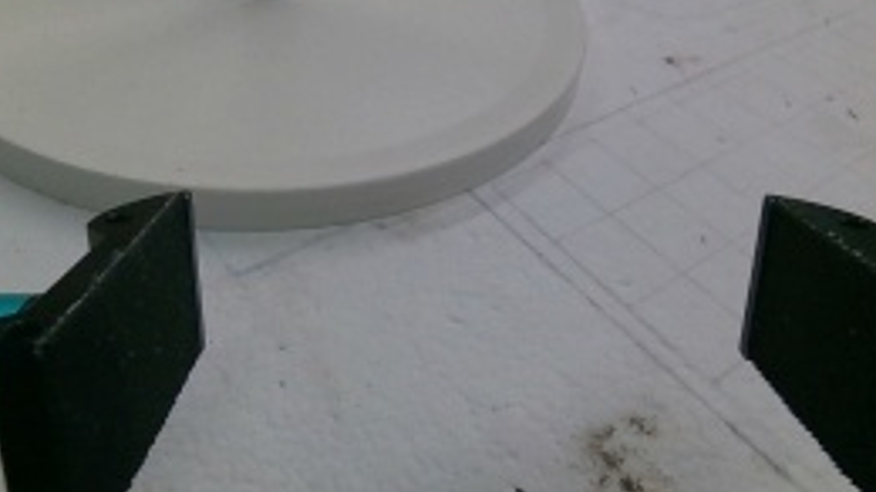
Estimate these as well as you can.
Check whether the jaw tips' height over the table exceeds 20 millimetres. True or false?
True.
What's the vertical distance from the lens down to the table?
About 121 millimetres.
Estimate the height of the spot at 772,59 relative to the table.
About 0 millimetres.
